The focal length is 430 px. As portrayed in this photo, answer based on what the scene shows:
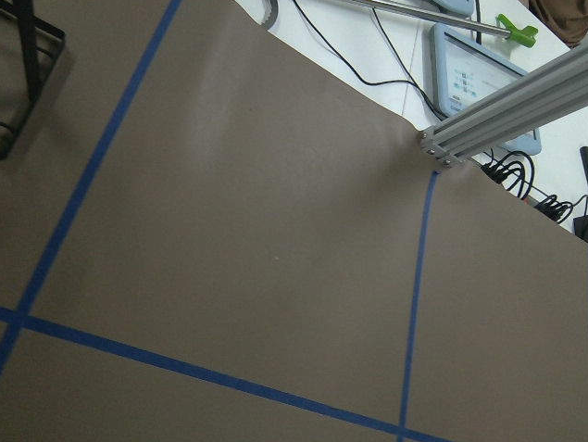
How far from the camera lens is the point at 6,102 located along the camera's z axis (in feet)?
1.207

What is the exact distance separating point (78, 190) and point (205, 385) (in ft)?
0.690

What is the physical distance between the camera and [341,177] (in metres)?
0.534

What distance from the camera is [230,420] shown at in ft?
1.309

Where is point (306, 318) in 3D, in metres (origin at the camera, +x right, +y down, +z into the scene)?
(0.014, 0.105, 0.463)

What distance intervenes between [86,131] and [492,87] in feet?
2.653

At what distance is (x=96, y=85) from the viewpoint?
0.412m

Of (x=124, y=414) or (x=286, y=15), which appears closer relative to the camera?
(x=124, y=414)

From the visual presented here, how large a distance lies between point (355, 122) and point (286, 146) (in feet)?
0.385

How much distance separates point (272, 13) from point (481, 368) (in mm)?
602

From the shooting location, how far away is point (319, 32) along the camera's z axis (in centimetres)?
72.8

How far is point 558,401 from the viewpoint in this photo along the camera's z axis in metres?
0.635

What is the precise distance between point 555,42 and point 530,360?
0.942 m

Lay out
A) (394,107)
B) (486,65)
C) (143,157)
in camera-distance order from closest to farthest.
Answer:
1. (143,157)
2. (394,107)
3. (486,65)

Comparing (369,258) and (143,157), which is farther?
(369,258)

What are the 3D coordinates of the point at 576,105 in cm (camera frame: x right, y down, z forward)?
(31.5, -12.9, 47.7)

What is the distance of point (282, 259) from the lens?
0.466 meters

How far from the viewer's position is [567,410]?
63.9 cm

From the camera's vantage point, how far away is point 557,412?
0.627m

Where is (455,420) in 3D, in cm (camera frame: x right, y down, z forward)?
(19.9, 24.6, 52.9)

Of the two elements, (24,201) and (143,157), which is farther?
(143,157)

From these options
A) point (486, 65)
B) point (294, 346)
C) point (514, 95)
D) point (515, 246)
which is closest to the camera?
point (294, 346)
